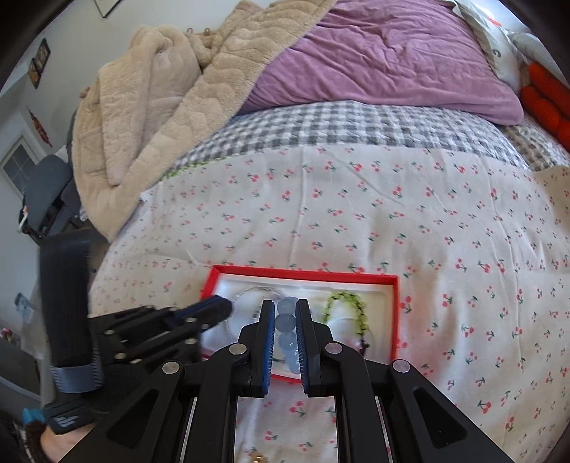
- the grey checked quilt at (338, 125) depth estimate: 32.1 centimeters
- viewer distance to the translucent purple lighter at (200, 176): No translucent purple lighter in this image
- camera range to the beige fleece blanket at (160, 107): 51.9 centimeters
